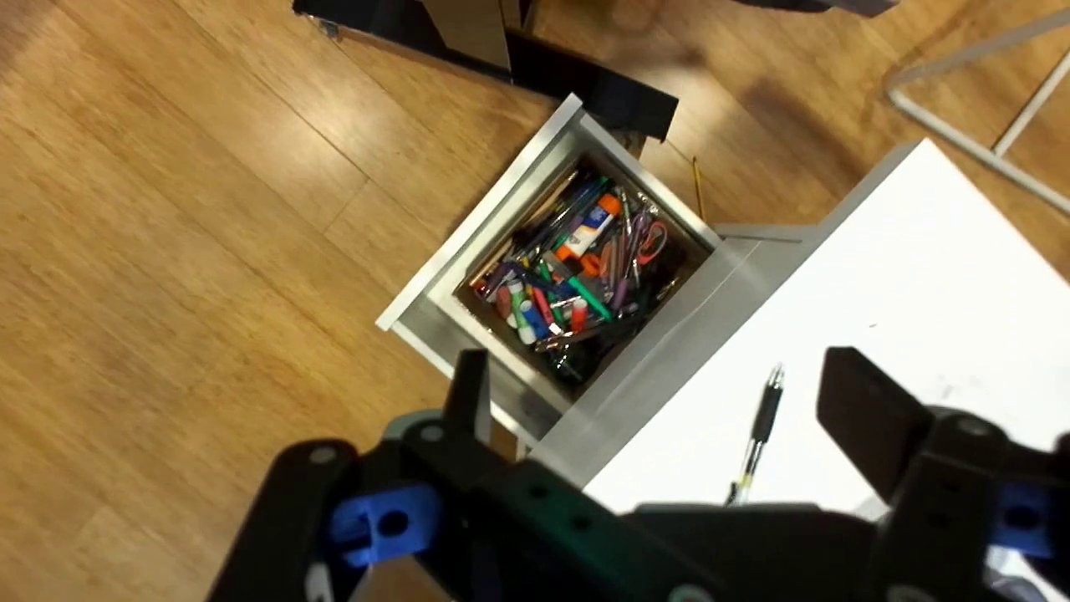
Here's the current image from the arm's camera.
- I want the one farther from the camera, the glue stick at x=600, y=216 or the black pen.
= glue stick
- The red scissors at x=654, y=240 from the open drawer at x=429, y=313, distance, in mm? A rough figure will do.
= 299
